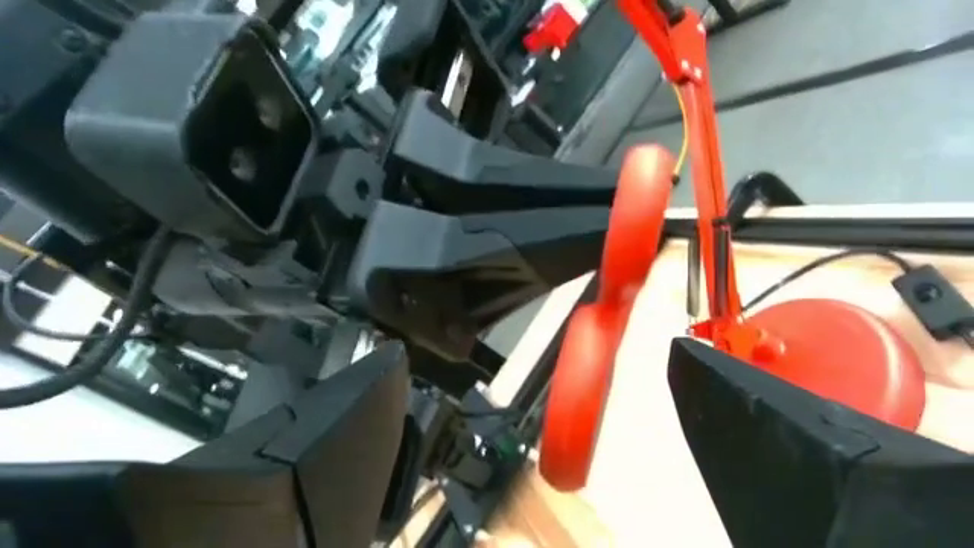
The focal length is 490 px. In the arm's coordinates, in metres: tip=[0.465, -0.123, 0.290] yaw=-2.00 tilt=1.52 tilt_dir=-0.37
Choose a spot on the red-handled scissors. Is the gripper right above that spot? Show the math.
Red-handled scissors: at (600, 329)
Where the gripper would land: (556, 367)
Offset right in the image: about 0.013 m
Offset up in the image: about 0.001 m
Image right, in the arm's axes = (cos(yaw), sin(yaw)) = (cos(-2.00), sin(-2.00)) = (-0.416, -0.909)
Image up, in the arm's axes = (-sin(yaw), cos(yaw)) = (0.909, -0.416)
Move = offset right * image right + offset up * image up = 0.013 * (-0.416, -0.909) + 0.001 * (0.909, -0.416) = (-0.004, -0.012) m
New position = tip + move = (0.465, -0.123) + (-0.004, -0.012) = (0.461, -0.135) m
Length of the move = sqrt((-0.004)^2 + (-0.012)^2) = 0.013 m
Lined up (within 0.02 m)? 0.013 < 0.02, so yes
